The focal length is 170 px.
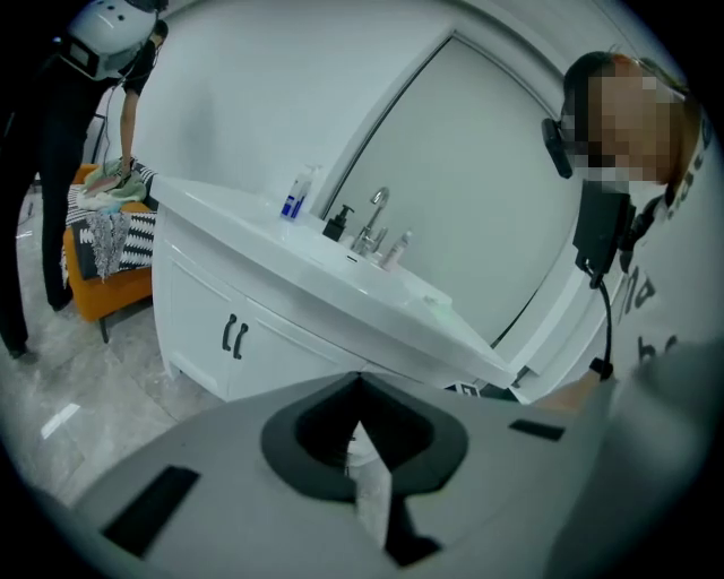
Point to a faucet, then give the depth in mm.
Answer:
(365, 239), 629 mm

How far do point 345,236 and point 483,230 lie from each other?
0.81 metres

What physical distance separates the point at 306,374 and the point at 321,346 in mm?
104

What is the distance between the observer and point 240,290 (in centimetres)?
30.1

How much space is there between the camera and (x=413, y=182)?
778 millimetres

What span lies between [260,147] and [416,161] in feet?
2.51

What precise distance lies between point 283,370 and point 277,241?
1.000 ft

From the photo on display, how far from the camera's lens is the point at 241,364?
0.37 meters

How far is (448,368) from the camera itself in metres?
0.35

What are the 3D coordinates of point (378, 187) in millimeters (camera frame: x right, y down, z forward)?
(89, -534, 794)

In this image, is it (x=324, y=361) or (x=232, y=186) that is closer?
(x=324, y=361)

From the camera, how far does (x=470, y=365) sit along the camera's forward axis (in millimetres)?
299

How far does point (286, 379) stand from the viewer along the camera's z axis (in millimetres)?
381

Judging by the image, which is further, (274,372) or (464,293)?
(464,293)

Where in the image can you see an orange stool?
(111, 297)

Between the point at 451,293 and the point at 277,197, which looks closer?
the point at 277,197

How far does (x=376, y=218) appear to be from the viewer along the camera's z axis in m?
0.61

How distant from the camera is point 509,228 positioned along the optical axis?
825mm

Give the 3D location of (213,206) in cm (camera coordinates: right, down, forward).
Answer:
(-25.5, -14.6, 22.1)
